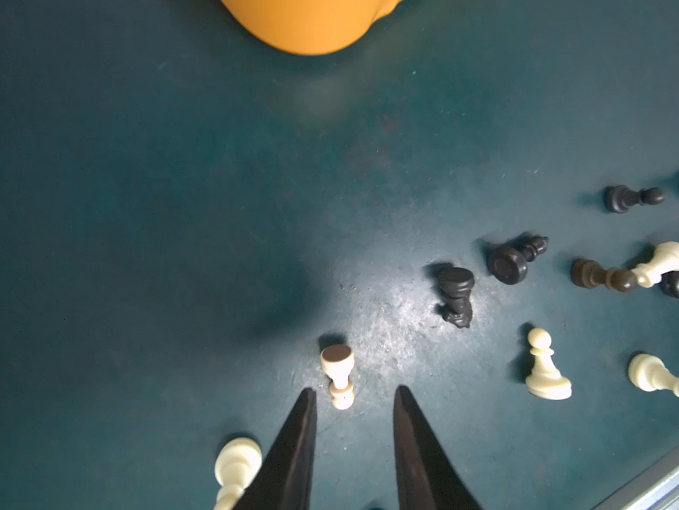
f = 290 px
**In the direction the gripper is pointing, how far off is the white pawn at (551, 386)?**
Approx. 41 mm

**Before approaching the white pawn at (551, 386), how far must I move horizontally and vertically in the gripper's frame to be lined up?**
Right 105 mm and down 41 mm

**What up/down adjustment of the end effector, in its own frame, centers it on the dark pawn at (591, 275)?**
Up 4 mm

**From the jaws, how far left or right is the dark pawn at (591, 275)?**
Right 133 mm

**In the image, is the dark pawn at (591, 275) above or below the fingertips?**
Above

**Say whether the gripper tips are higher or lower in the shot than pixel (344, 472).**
Higher

